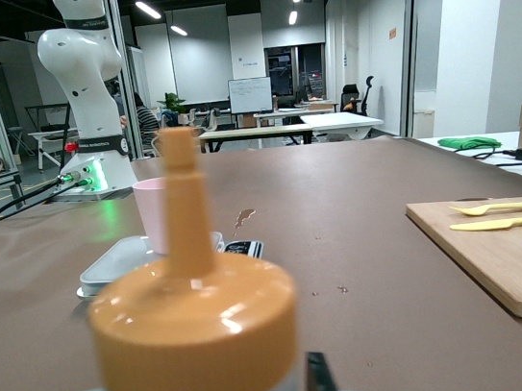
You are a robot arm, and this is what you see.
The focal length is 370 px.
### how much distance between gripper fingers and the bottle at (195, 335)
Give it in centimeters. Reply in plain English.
The gap is 9.4 cm.

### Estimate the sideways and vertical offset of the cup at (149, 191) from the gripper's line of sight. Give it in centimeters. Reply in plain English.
That's 10.4 cm to the left and 7.5 cm up.

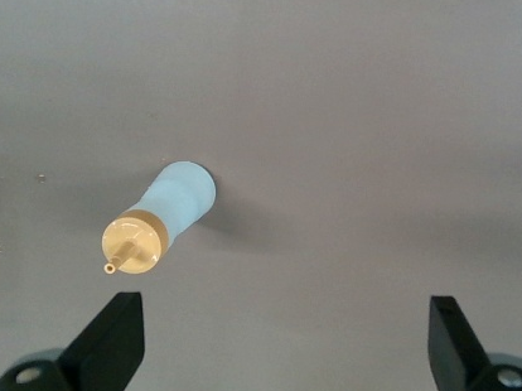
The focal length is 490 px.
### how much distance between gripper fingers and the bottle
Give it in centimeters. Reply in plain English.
The gap is 35.4 cm.

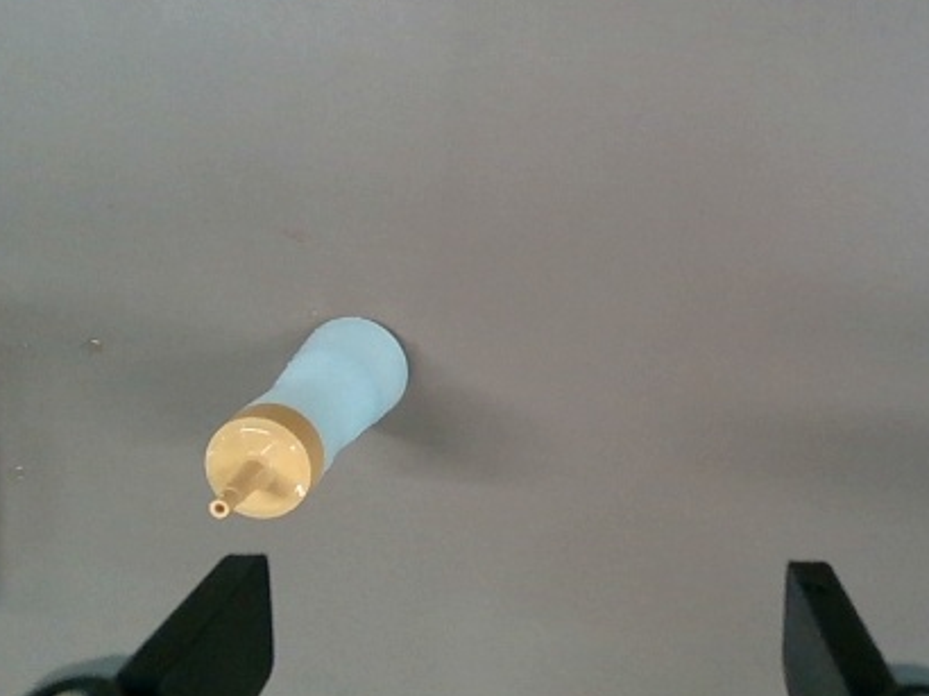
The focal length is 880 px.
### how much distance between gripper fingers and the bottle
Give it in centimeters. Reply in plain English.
The gap is 29.2 cm.

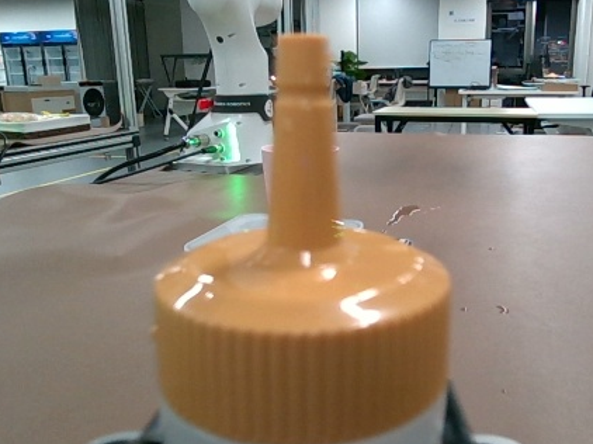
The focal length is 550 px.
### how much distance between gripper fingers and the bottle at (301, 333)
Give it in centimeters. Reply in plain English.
The gap is 9.1 cm.

